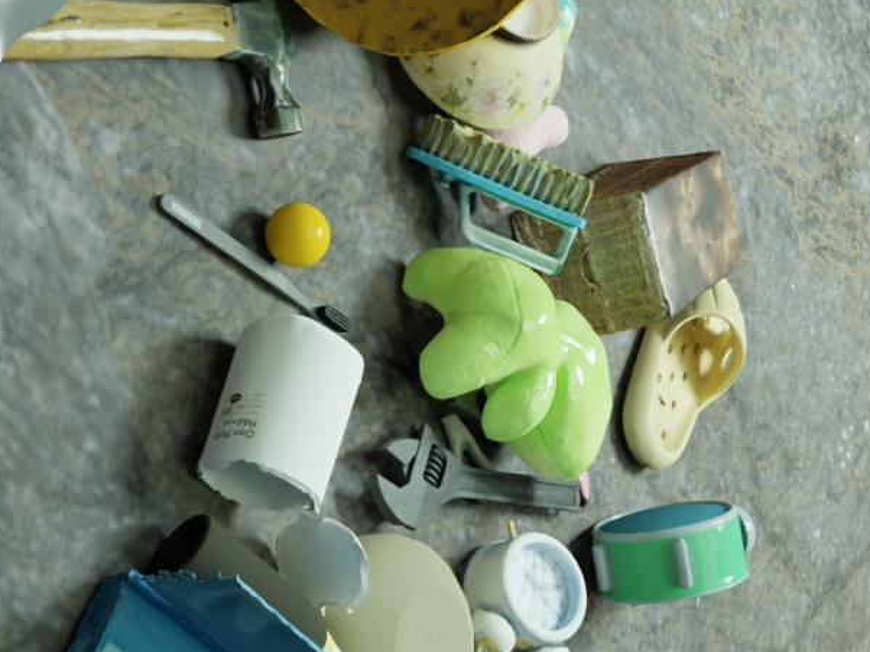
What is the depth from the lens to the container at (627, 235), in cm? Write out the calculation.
Edges: (548, 284), (728, 184)
Actual size parallel to the image plane: about 17.2 cm
Size in the image = sqrt((728 - 548)^2 + (284 - 184)^2) = 206 px
Focal length: about 1330 px
Distance from the camera = focal length * actual size / size in the image = 1330 * 17.2 / 206 = 111.0 cm
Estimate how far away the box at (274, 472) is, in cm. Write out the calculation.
Edges: (304, 317), (312, 606)
Actual size parallel to the image plane: about 17.2 cm
Size in the image = sqrt((312 - 304)^2 + (606 - 317)^2) = 289 px
Distance from the camera = focal length * actual size / size in the image = 1330 * 17.2 / 289 = 79.2 cm
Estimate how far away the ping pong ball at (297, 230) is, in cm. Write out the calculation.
Edges: (263, 234), (331, 234)
Actual size parallel to the image plane: about 4.2 cm
Size in the image = 331 - 263 = 68 px
Distance from the camera = focal length * actual size / size in the image = 1330 * 4.2 / 68 = 82.1 cm
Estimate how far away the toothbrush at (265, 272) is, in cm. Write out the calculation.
Edges: (155, 197), (350, 331)
Actual size parallel to the image plane: about 14.6 cm
Size in the image = sqrt((350 - 155)^2 + (331 - 197)^2) = 237 px
Distance from the camera = focal length * actual size / size in the image = 1330 * 14.6 / 237 = 81.9 cm
